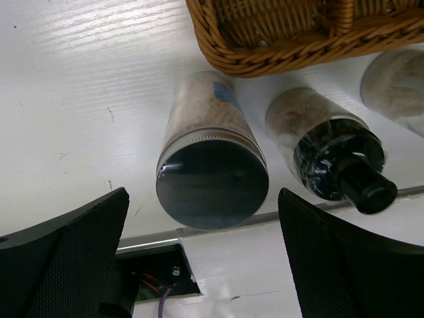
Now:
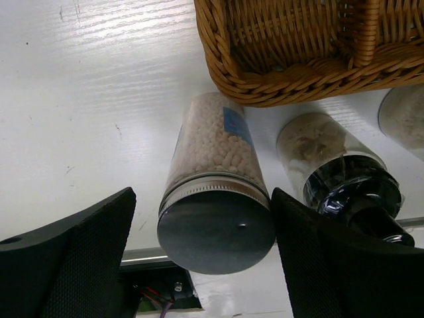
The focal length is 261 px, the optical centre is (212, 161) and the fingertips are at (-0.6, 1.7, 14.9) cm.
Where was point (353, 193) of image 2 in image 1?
[339, 151]
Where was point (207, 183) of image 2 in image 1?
[201, 134]
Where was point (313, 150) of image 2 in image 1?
[300, 124]
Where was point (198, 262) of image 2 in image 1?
[196, 217]
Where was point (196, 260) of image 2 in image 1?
[194, 215]
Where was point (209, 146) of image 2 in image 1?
[201, 109]
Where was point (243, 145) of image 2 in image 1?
[234, 109]
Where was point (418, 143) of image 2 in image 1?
[400, 112]
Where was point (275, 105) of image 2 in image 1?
[263, 74]
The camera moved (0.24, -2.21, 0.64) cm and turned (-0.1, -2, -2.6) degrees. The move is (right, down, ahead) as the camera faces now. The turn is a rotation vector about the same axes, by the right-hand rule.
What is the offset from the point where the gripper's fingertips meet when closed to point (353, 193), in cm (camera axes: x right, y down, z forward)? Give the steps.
Match in image 1: (339, 151)
Lens distortion: small
With the camera's turn undone = (339, 151) rotated by (0.1, 2, 2.6) degrees = (351, 156)
Parallax in y = 156 - 193 = -37 px
Pixels from centre = 156 - 161 = -5 px
Depth = (focal length * move down - pixels from centre * move ahead) / parallax = (261 * (-2.21) - (-5) * 0.64) / (-37) = (-576.81 - (-3.2)) / (-37) = -573.61 / (-37) = 15.5 cm
Right of the camera = (x - centre x) * depth / focal length = (353 - 212) * 15.5 / 261 = 8.4 cm
Down from the camera = (y - centre y) * depth / focal length = (193 - 161) * 15.5 / 261 = 1.9 cm
From the fingertips = (right, down, depth) - fingertips = (8.4, 1.9, 15.5) - (-0.6, 1.7, 14.9) = (9.0, 0.2, 0.6) cm
Would closing now pinch that exact spot? no
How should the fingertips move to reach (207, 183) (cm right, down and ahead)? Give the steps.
Match in image 1: (201, 134)
Lens distortion: small
With the camera's turn undone = (201, 134) rotated by (0.1, 2, 2.6) degrees = (211, 133)
Parallax in y = 133 - 183 = -50 px
Pixels from centre = 133 - 161 = -28 px
Depth = (focal length * move down - pixels from centre * move ahead) / parallax = (261 * (-2.21) - (-28) * 0.64) / (-50) = (-576.81 - (-17.92)) / (-50) = -558.89 / (-50) = 11.2 cm
Right of the camera = (x - centre x) * depth / focal length = (207 - 212) * 11.2 / 261 = -0.2 cm
Down from the camera = (y - centre y) * depth / focal length = (183 - 161) * 11.2 / 261 = 0.9 cm
From the fingertips = (right, down, depth) - fingertips = (-0.2, 0.9, 11.2) - (-0.6, 1.7, 14.9) = (0.4, -0.8, -3.7) cm
Would closing now pinch that exact spot? no
